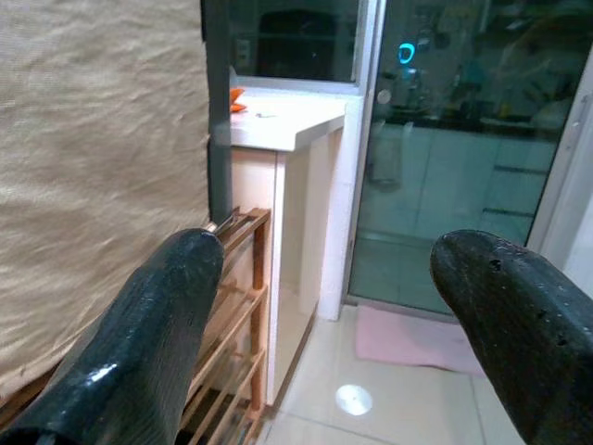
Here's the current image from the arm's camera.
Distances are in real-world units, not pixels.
The spot at (30, 323) lies at a distance from the spot at (145, 163) of about 17 centimetres.
From the look of it, the spot at (145, 163) is 38 centimetres from the camera.
Of the spot at (272, 431) and the spot at (268, 195), the camera is farther from the spot at (272, 431).
The range from the camera to the spot at (561, 398) is 6 centimetres.
